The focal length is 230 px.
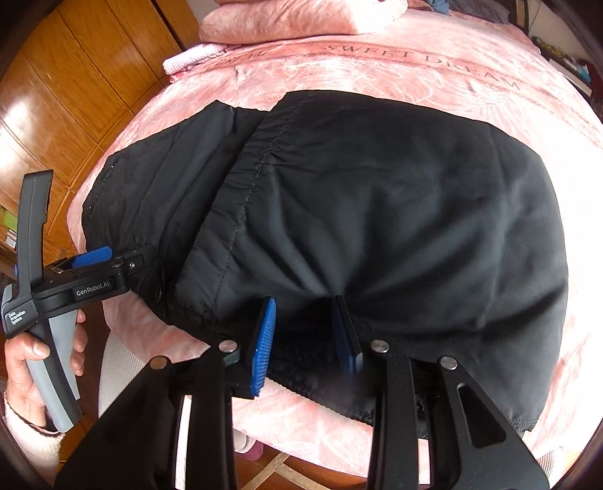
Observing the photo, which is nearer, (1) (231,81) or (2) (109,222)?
(2) (109,222)

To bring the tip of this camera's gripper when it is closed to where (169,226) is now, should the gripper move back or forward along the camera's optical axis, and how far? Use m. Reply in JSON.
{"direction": "forward", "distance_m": 0.051}

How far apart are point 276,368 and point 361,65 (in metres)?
0.426

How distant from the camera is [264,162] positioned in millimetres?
142

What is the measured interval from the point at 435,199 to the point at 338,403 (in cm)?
12.1

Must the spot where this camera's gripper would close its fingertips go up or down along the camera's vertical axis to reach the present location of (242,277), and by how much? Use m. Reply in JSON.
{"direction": "up", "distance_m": 0.020}

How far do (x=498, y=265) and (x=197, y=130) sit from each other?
0.303 meters

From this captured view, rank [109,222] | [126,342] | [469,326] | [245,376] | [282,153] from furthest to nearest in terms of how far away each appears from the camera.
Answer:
[109,222]
[126,342]
[282,153]
[469,326]
[245,376]

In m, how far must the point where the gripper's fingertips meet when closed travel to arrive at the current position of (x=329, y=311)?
0.017

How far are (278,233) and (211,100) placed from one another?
399 millimetres

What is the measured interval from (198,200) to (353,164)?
0.428 feet

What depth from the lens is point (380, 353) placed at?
0.235ft

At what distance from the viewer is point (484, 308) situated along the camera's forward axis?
3.45 inches

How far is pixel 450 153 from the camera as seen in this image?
0.110 meters

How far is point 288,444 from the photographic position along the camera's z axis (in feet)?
0.364

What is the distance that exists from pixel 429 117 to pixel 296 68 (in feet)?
1.081

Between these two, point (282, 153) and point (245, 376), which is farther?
point (282, 153)

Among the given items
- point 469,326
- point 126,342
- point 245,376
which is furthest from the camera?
point 126,342

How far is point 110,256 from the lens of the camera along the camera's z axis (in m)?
0.209

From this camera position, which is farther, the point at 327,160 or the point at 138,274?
the point at 138,274

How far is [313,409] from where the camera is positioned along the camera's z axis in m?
0.115

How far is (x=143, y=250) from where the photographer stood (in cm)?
16.7

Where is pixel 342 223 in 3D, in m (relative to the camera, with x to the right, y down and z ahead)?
(0.021, -0.013, 0.120)

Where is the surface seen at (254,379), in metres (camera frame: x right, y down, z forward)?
(-0.016, 0.044, 0.067)

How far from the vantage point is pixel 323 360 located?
11.1cm

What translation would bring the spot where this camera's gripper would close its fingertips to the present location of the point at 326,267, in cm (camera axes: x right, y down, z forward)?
(1.1, -2.6, -0.9)

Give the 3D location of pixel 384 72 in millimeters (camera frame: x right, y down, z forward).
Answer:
(128, -272, 266)
